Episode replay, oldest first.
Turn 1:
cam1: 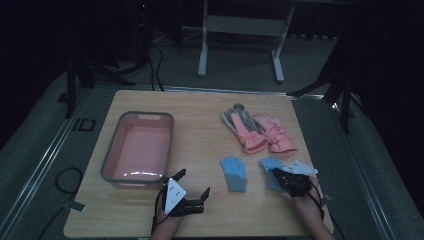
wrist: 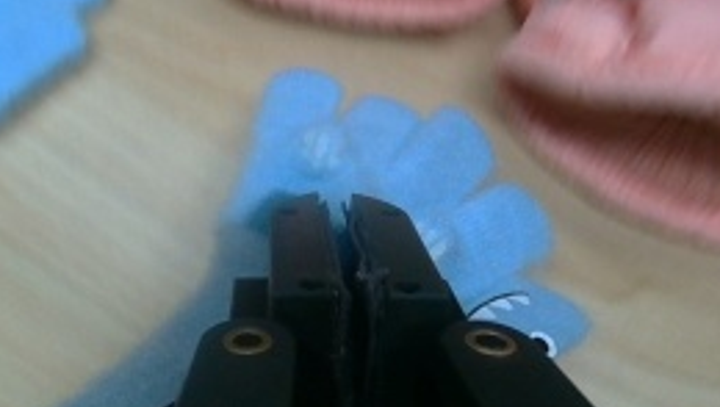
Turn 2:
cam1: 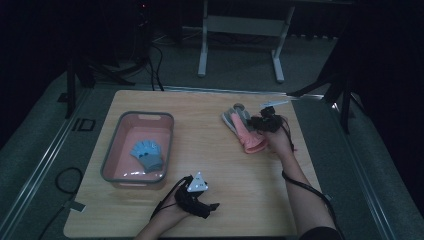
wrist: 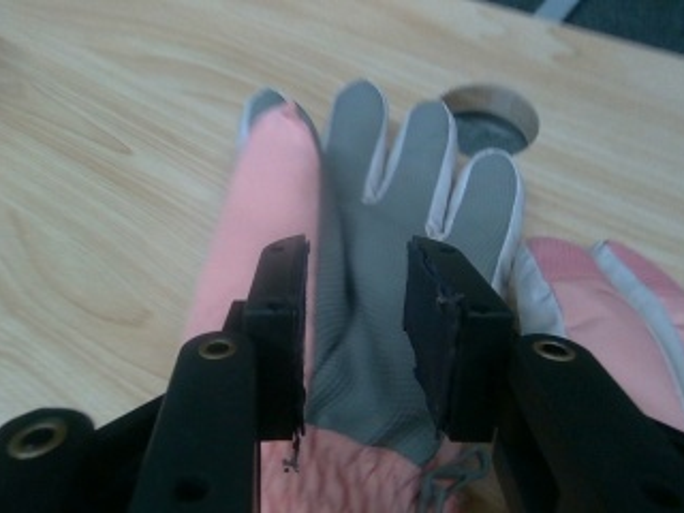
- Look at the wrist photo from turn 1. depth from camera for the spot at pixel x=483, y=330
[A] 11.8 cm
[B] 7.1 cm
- [B]
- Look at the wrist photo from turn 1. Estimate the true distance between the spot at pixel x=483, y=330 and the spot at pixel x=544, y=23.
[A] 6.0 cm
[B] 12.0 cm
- [B]
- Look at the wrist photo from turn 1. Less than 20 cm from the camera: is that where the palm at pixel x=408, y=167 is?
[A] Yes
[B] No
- [A]
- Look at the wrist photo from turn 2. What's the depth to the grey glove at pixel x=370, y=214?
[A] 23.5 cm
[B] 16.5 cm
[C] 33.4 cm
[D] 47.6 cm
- [B]
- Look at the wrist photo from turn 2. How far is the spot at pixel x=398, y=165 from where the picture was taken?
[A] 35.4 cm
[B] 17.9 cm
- [B]
